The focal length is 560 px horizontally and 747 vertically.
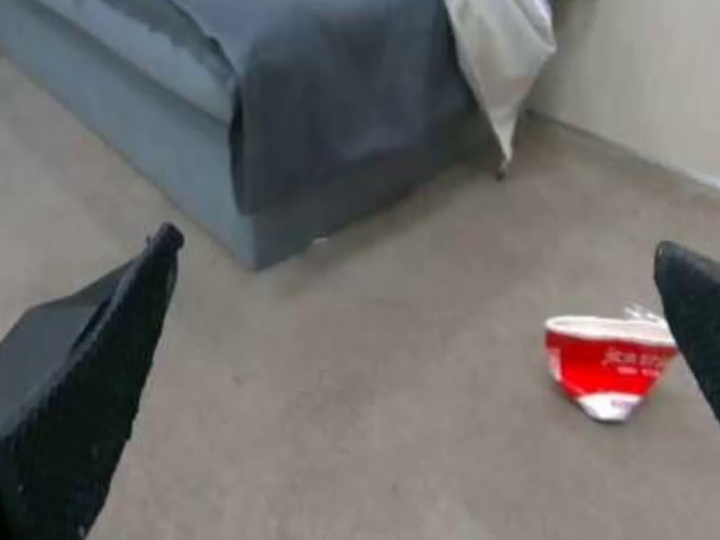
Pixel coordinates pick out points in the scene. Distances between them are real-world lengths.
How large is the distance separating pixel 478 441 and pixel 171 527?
315 millimetres

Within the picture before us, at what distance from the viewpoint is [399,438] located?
604 mm

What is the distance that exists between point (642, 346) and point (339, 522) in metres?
0.349

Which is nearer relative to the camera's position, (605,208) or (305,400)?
(305,400)

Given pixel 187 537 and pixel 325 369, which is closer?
pixel 187 537

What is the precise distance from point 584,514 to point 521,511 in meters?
0.062

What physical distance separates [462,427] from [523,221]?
1.321ft

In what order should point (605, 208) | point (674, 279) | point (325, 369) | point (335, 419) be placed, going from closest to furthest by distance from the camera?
point (674, 279) → point (335, 419) → point (325, 369) → point (605, 208)

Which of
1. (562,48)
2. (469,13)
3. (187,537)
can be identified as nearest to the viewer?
(187,537)

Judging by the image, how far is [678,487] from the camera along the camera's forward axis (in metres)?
0.560

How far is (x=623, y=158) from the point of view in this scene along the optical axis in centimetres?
111.3

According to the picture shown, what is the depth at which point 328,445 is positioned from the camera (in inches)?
23.43

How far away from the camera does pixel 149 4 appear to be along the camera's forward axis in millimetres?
759

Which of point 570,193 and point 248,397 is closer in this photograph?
point 248,397

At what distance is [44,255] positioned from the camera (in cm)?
84.4

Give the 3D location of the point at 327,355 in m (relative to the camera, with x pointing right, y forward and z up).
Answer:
(-0.040, 0.691, -0.080)

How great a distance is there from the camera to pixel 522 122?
4.029 feet

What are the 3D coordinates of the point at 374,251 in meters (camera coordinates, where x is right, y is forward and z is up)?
(0.022, 0.855, 0.020)

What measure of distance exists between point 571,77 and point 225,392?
889 mm

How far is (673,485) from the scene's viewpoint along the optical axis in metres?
0.563

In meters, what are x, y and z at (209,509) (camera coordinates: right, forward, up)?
(-0.144, 0.539, -0.172)

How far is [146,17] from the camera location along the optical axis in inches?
30.39

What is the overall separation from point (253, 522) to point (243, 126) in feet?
1.057
